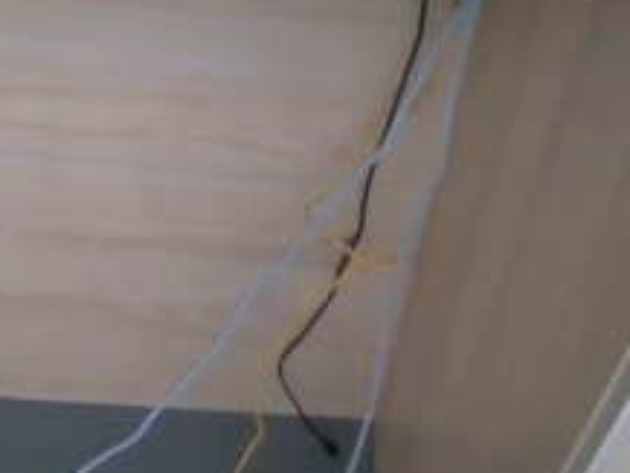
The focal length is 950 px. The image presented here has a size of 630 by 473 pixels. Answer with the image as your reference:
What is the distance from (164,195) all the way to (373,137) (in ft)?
0.807

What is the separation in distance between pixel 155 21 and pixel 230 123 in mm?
139

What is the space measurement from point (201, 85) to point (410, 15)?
22.0 cm

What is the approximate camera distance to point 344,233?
44.71 inches

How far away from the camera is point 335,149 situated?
1.059m

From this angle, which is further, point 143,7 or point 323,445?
point 323,445

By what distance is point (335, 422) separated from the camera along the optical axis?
1.368m

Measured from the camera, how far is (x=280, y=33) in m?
0.966

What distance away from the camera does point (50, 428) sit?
1.329m

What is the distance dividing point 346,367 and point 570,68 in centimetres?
69.6

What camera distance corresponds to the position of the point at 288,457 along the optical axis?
4.354 ft

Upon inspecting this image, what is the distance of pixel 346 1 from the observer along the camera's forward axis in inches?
37.15

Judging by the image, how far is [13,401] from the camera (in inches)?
53.23

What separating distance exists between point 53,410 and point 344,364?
41.4 cm

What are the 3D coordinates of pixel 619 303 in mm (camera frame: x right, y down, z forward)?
(170, 38, 556)

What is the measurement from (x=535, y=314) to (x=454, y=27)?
33.0 cm

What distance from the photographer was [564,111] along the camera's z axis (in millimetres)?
676

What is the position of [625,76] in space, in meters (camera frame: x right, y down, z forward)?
(0.179, -0.091, 0.581)

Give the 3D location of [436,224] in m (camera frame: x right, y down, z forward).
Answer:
(0.128, -0.012, 1.039)
